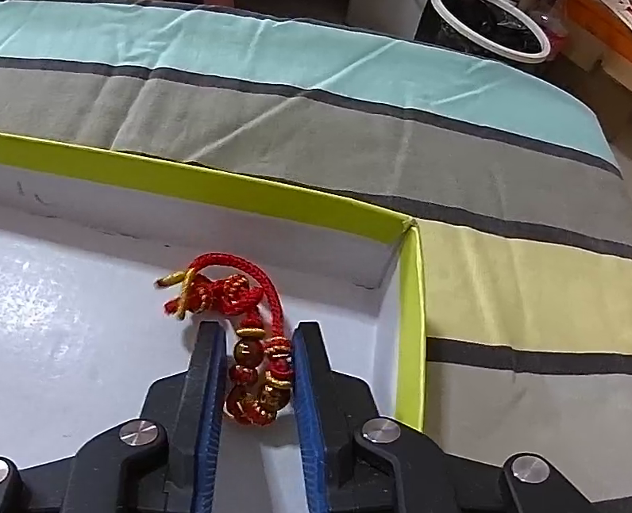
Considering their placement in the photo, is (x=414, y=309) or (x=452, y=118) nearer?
(x=414, y=309)

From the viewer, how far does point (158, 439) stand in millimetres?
72

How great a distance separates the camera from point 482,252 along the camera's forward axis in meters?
0.166

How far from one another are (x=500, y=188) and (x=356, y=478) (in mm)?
145

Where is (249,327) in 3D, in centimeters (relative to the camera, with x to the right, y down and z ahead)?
(-1.7, 1.8, 12.3)

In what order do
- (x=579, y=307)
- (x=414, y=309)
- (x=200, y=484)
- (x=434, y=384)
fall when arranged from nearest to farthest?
(x=200, y=484)
(x=414, y=309)
(x=434, y=384)
(x=579, y=307)

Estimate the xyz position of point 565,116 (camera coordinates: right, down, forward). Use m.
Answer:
(0.131, -0.068, 0.221)

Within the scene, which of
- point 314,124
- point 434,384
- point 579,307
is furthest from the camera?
point 314,124

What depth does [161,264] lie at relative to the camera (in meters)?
0.140

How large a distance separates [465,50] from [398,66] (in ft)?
2.077

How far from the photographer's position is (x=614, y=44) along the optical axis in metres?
0.919

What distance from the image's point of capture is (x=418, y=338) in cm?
10.9

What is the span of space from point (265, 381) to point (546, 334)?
9.8 centimetres

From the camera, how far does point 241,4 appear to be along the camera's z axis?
42.93 inches

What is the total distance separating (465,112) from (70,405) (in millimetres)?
191

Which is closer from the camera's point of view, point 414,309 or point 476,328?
point 414,309

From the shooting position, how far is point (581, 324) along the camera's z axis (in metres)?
0.157

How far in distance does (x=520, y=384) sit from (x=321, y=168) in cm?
10.1

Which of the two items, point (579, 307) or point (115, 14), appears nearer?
point (579, 307)

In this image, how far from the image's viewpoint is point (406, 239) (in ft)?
0.420

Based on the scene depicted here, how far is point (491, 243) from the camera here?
0.552ft

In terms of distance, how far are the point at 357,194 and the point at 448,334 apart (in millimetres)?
58

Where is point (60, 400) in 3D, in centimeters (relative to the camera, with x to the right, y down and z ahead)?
(-6.7, 4.0, 11.4)
